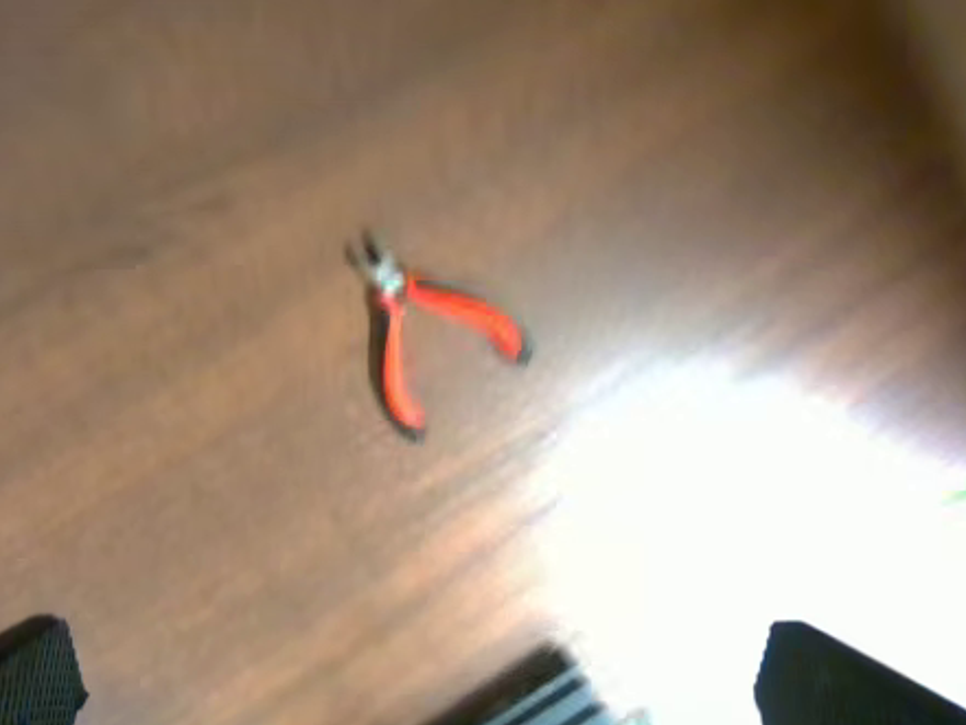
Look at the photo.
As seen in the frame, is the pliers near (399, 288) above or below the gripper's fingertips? above
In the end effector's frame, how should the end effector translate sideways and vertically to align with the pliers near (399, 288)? left by 0.7 cm, down by 3.7 cm
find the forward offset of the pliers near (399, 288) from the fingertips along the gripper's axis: 29.9 cm
